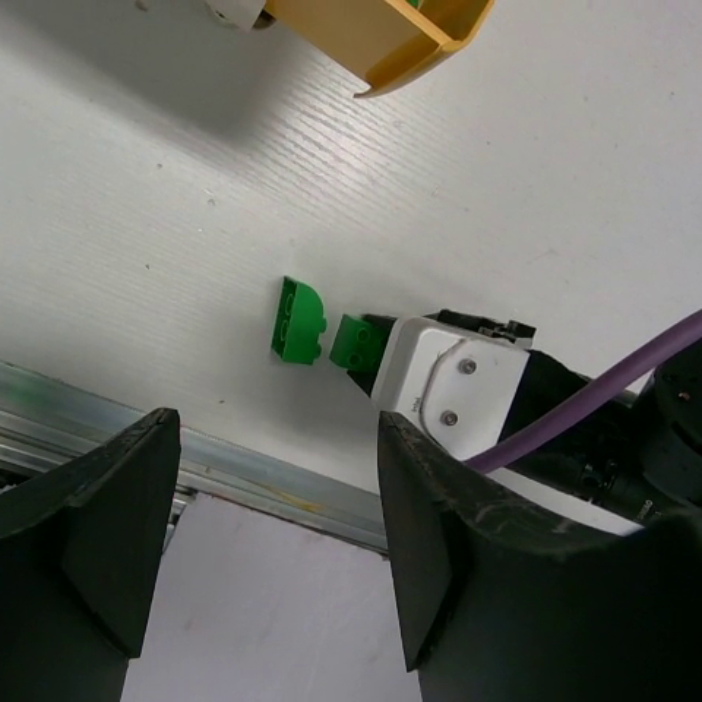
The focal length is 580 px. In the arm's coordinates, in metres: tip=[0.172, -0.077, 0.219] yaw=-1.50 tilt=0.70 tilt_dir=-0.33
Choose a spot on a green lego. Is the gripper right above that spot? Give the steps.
Green lego: at (299, 322)
Going straight down, the gripper lands at: (181, 303)
Error right in the picture ≈ 0.064 m
Error up in the picture ≈ -0.009 m
Picture right, in the arm's axes = (cos(yaw), sin(yaw)) = (cos(-1.50), sin(-1.50)) = (0.071, -0.997)
Picture up, in the arm's axes = (-sin(yaw), cos(yaw)) = (0.997, 0.071)
Move = error right · picture right + error up · picture up = 0.064 · (0.071, -0.997) + (-0.009) · (0.997, 0.071) = (-0.004, -0.064) m
New position = tip + move = (0.172, -0.077) + (-0.004, -0.064) = (0.168, -0.141) m
Distance to move = √((-0.004)² + (-0.064)²) = 0.064 m
Lined up (within 0.02 m)? 0.064 ≥ 0.02, so no
